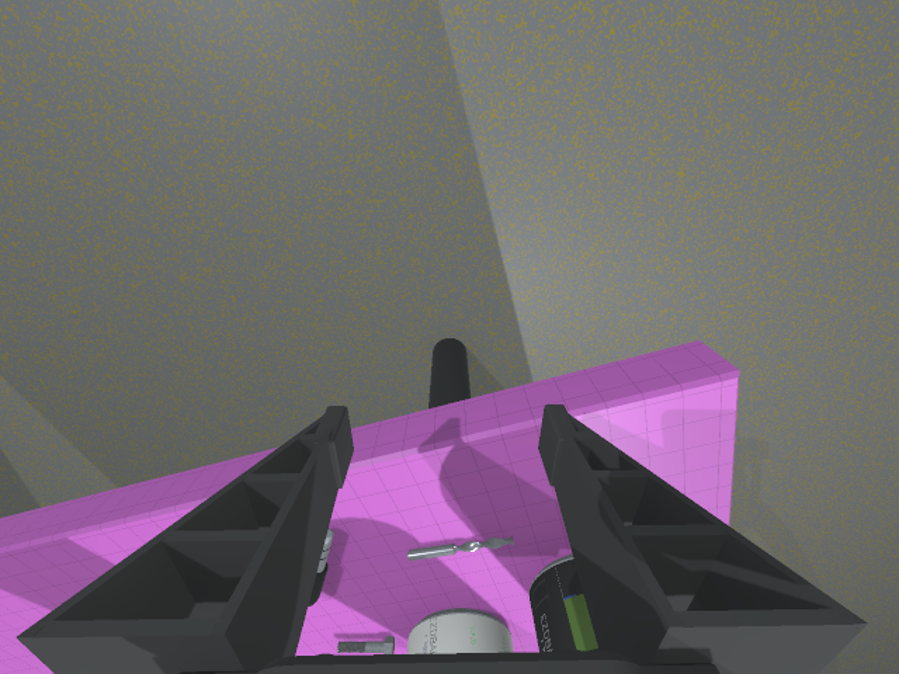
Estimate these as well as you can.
how far ahead of the gripper tips is the bolt along its axis
Answer:
Approximately 1.9 centimeters
State the up/down offset of the plug from the gripper's pointing line in the gripper's own frame.
Answer:
Down 11.1 centimeters
Looking down the gripper's axis, how far ahead of the tips is the plug?
Answer:
Approximately 1.8 centimeters
What is the Euclidean distance from the gripper fingertips to the drill bit?
Answer:
Approximately 10.2 centimeters
